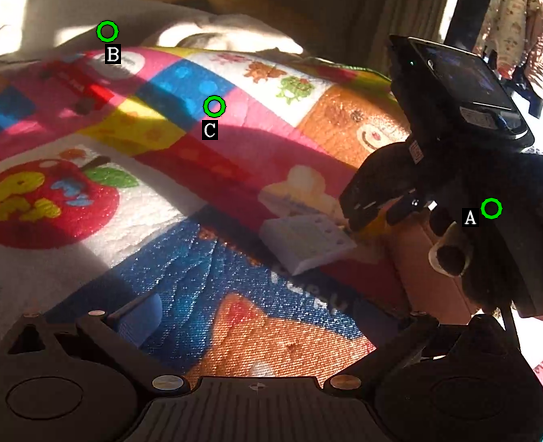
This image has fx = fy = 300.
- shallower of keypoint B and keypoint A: keypoint A
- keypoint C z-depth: 36.1 centimeters
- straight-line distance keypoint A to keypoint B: 109.9 centimeters
